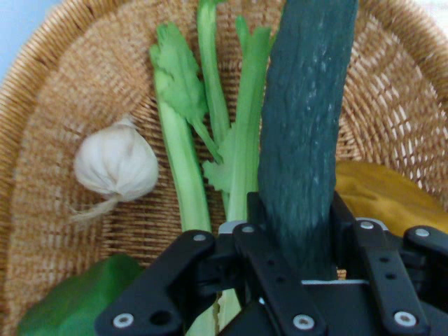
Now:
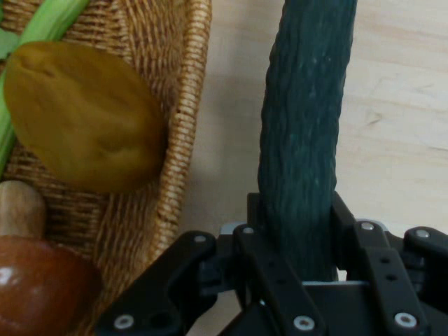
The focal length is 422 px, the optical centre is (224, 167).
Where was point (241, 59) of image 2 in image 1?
out of view
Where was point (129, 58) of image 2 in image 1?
[359, 158]
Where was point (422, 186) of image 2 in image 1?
out of view
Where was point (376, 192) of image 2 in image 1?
out of view
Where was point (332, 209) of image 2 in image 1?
on the gripper
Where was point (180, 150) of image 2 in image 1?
out of view
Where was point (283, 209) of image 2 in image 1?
moved
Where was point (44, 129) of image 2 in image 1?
hidden
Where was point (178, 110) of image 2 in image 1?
out of view
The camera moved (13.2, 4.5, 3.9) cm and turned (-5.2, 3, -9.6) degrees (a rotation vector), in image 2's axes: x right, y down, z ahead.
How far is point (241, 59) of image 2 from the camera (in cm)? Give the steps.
In image 1: out of view, so can't triangulate
Depth: about 25.8 cm
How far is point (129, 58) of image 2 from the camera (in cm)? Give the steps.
In image 1: (359, 158)
Lens distortion: small
Without the rotation = (359, 158) rotated by (5.2, -3, 9.6) degrees = (338, 141)
Disparity in x = 338 - 129 = 209 px
Pixels from centre = 338 - 224 = 114 px
Depth = (focal length * move right - pixels from centre * move ahead) / disparity = (422 * 13.2 - 114 * 3.9) / 209 = (5570.4 - 444.6) / 209 = 5125.8 / 209 = 24.5 cm
